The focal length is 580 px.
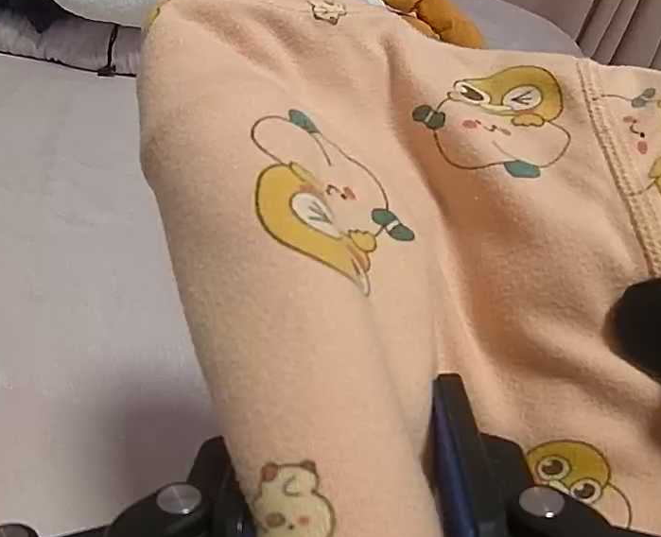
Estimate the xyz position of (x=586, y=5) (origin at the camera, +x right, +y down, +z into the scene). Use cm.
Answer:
(72.1, -74.7, 140.9)

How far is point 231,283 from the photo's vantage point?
9.0 centimetres

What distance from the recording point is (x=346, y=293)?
9.1 cm

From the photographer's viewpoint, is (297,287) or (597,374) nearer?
(297,287)

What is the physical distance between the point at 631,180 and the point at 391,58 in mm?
74

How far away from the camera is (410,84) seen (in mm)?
151

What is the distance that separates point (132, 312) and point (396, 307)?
0.321 m

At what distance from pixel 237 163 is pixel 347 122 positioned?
0.048 m

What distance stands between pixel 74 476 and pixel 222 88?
258 millimetres

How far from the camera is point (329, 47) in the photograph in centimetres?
14.8

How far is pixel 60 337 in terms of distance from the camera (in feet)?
1.171

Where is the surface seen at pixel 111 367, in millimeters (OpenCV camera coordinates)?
(-142, 64, 353)

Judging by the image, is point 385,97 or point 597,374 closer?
point 597,374

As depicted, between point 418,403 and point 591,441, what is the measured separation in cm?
4.7

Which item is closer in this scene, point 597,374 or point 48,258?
point 597,374

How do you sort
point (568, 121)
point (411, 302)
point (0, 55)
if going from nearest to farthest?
point (411, 302) < point (568, 121) < point (0, 55)

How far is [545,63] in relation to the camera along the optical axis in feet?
0.493

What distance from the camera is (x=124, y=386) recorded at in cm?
34.6

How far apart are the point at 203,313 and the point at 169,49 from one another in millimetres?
69

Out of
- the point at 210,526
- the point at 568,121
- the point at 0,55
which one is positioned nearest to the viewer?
the point at 210,526

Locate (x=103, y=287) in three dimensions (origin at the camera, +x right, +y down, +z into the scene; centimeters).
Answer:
(-16.7, 1.5, 40.4)

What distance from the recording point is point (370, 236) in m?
0.123

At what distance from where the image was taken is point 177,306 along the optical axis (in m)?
0.412
